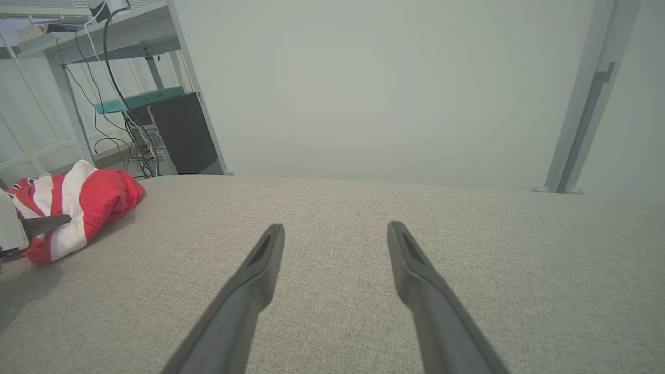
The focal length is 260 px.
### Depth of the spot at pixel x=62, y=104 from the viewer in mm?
~1791 millimetres

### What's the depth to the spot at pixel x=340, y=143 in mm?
~711 millimetres

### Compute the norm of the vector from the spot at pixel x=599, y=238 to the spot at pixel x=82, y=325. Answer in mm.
~488 millimetres

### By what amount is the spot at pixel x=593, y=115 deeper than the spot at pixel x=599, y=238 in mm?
~246 millimetres

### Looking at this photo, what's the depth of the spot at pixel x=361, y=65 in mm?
~589 millimetres

